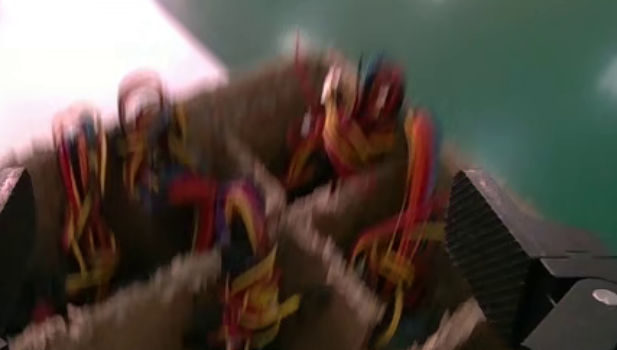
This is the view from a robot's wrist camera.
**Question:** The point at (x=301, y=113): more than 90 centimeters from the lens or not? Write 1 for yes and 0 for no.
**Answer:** 0

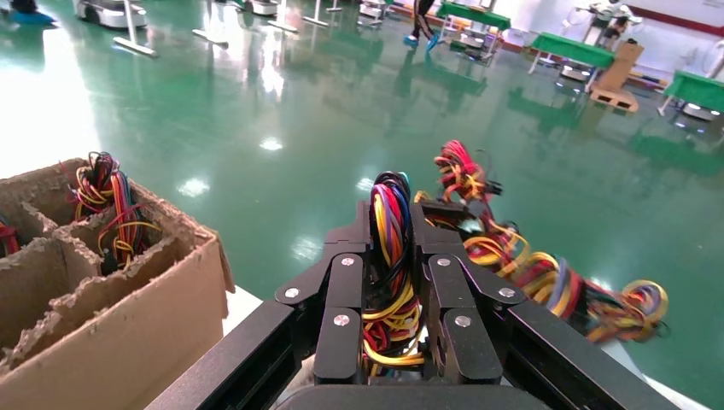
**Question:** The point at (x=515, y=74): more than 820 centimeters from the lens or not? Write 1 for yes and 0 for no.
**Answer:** 0

